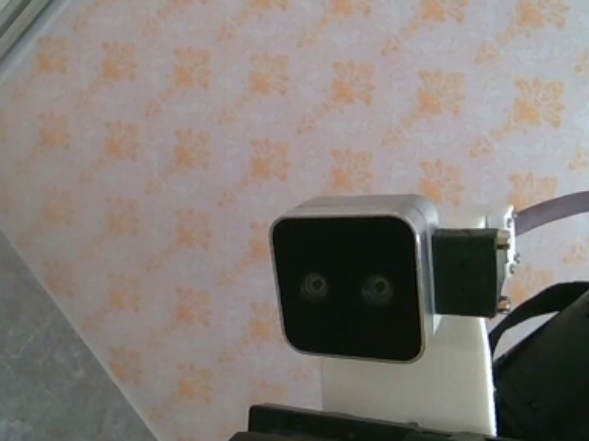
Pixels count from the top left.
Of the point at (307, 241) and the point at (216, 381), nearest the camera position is the point at (307, 241).
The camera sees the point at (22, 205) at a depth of 77.0 cm.
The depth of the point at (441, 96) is 65.4 cm.
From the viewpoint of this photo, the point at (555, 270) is 63.5 cm away.
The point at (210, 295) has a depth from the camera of 71.7 cm.
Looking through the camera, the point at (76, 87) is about 74.4 cm away.
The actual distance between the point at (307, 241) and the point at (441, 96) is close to 52.9 cm.
